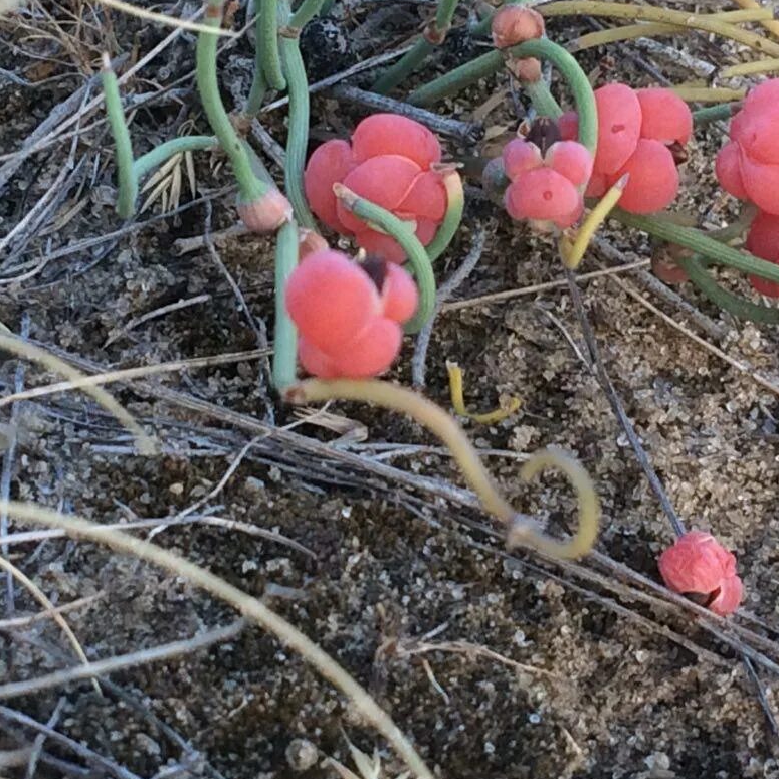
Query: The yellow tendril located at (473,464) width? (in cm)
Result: 0.2
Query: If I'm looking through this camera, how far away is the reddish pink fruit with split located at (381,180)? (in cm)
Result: 14.0
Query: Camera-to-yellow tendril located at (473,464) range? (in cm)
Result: 12.7
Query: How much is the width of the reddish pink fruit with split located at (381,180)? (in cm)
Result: 1.1
